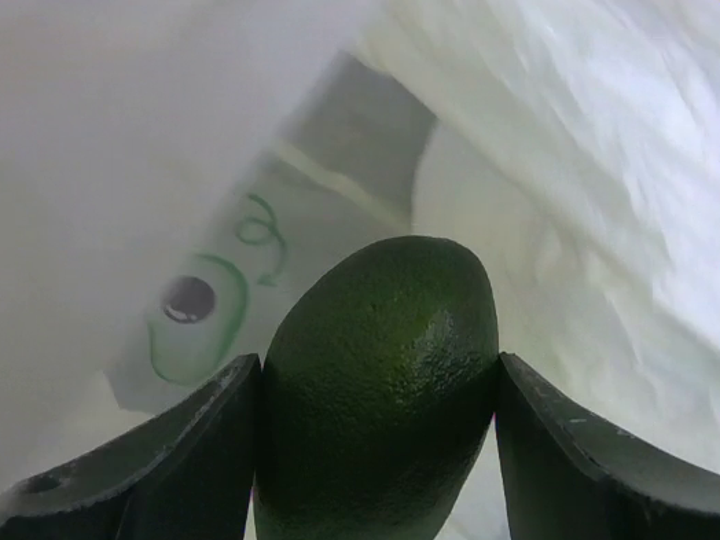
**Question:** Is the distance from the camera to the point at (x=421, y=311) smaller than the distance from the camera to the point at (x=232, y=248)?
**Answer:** yes

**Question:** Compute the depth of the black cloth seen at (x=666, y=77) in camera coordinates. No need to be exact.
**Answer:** I can't find the black cloth in this picture.

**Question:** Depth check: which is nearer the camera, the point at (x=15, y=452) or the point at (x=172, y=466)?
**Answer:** the point at (x=172, y=466)

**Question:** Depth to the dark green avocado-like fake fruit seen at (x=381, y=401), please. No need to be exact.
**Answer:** 0.12 m

